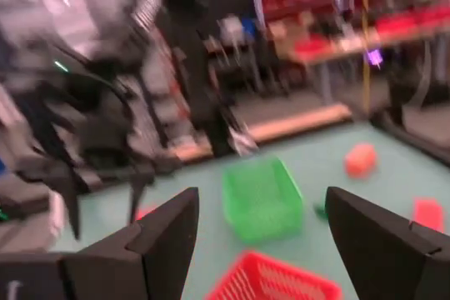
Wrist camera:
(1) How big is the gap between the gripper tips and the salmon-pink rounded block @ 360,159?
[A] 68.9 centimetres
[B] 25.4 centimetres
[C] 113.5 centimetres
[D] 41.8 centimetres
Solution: D
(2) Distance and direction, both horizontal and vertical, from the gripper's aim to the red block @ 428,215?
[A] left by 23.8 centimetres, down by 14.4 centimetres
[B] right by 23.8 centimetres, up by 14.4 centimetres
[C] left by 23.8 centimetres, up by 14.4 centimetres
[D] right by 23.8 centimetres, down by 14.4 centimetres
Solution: D
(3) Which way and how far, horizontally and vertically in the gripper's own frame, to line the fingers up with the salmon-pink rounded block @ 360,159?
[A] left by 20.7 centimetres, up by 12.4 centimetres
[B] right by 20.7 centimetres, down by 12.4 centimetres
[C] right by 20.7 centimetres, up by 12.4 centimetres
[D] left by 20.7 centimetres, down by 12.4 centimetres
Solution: B
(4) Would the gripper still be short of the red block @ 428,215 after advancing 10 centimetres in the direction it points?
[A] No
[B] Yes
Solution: B
